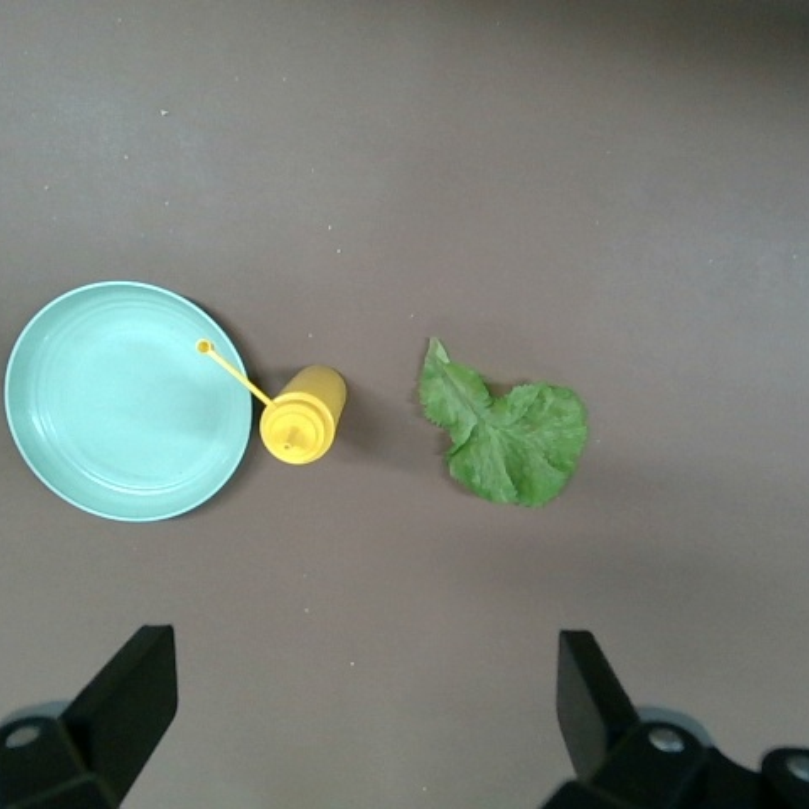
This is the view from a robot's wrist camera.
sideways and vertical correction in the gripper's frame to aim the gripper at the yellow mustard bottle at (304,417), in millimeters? 56 millimeters left and 26 millimeters up
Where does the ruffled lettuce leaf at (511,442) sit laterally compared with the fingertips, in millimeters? 96 millimeters right
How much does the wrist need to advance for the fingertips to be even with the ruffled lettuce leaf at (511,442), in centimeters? 39.4 centimeters
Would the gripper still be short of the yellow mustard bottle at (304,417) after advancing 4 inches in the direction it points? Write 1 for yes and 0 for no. 1
